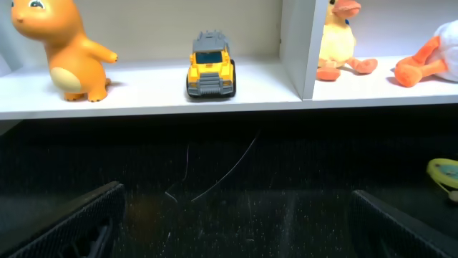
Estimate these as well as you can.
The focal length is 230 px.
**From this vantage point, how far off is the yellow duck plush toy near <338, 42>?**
Depth: 12.8 in.

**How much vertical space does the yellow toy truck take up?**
It's 2.7 in tall.

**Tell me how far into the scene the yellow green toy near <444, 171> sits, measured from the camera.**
11.4 in from the camera.

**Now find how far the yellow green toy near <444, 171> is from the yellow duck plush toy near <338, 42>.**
Around 8.4 in.

